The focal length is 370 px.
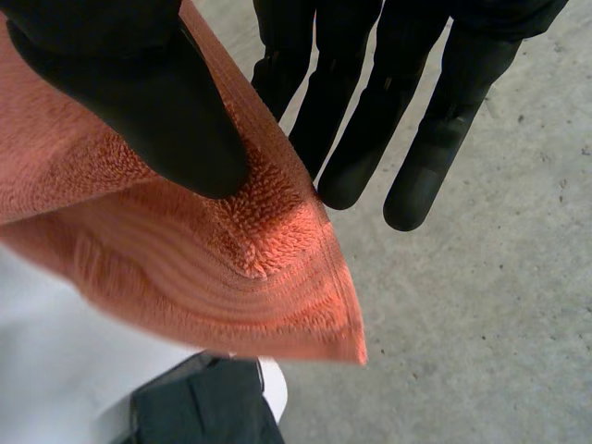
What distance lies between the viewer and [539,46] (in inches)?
22.28

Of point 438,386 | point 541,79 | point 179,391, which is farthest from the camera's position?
point 438,386

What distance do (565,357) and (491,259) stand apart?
20.7 cm

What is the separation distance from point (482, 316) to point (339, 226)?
300 mm

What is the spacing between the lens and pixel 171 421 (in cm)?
31.5

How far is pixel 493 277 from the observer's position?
62.9cm

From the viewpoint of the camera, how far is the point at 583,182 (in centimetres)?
57.6

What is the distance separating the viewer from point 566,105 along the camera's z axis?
56.8cm

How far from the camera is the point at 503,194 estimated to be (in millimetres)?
608

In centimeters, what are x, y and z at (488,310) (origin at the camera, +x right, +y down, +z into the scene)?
(34.5, 16.1, 63.8)

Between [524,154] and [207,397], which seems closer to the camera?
[207,397]

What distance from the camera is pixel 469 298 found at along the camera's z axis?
0.644 metres

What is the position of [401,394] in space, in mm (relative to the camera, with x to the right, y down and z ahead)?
(210, 339, 699)

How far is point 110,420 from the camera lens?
383 mm

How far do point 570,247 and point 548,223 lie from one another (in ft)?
0.168

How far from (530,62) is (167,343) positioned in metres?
0.697

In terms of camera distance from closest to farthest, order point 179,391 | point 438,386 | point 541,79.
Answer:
point 179,391 < point 541,79 < point 438,386

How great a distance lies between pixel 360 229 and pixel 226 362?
1.195ft

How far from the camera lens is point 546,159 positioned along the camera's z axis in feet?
1.918

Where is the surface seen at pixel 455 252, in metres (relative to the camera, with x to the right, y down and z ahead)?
(0.286, 0.058, 0.639)

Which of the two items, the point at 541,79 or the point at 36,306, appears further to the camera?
the point at 541,79

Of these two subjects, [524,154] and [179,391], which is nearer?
[179,391]

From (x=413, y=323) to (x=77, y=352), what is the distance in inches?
21.28
